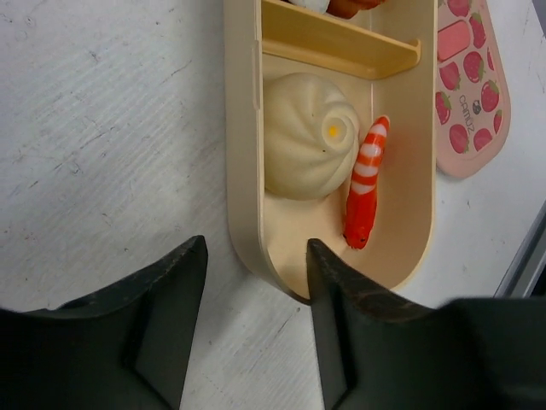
* **direct distance the surface at <56, 273>–the surface at <376, 393>:** 129 millimeters.
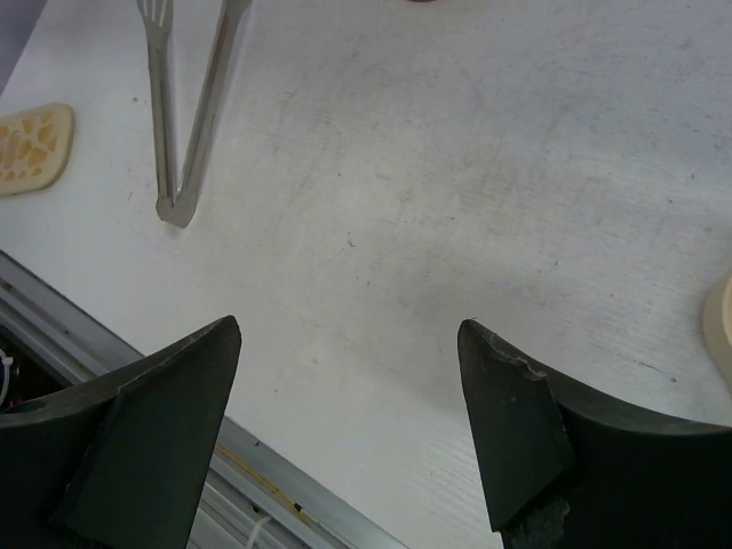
* **direct distance the surface at <499, 141>–the surface at <388, 62>:** 114 millimeters.
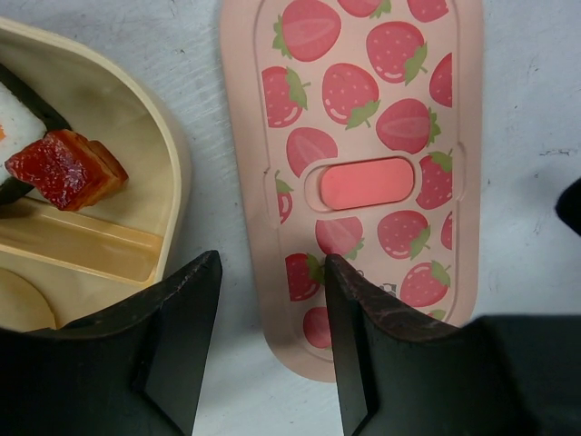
* **direct distance the surface at <436, 215>–the surface at <251, 44>:** 102 millimeters.
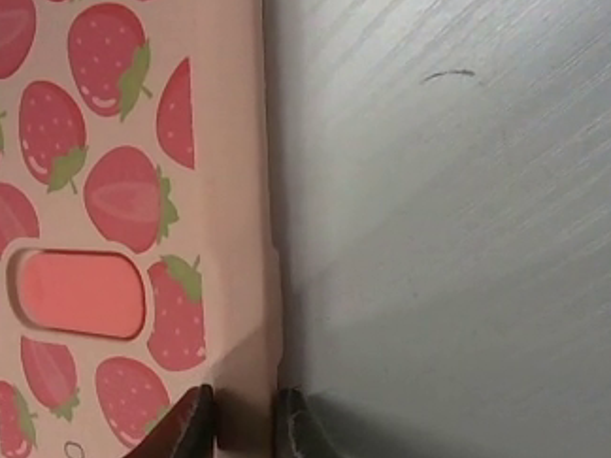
* **direct distance the surface at <340, 376>–the surface at <423, 149>:** 45 millimeters.
